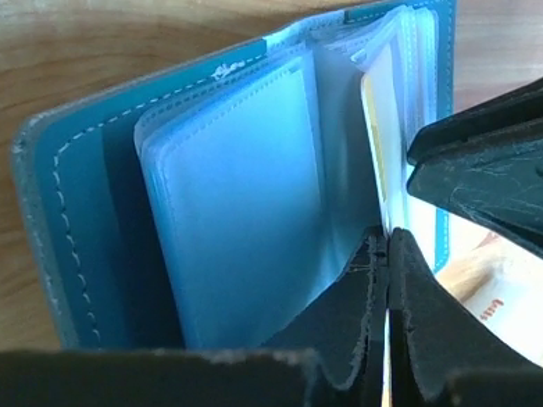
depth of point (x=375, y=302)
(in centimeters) Looks like 9.8cm.
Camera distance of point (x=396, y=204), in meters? Roughly 0.159m from the viewpoint.
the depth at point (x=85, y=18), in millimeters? About 114mm from the camera.
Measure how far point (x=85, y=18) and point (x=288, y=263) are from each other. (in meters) It's about 0.064m.
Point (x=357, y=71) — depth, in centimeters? Point (x=357, y=71) sits about 13.7cm away.
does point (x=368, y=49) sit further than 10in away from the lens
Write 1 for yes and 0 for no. 0
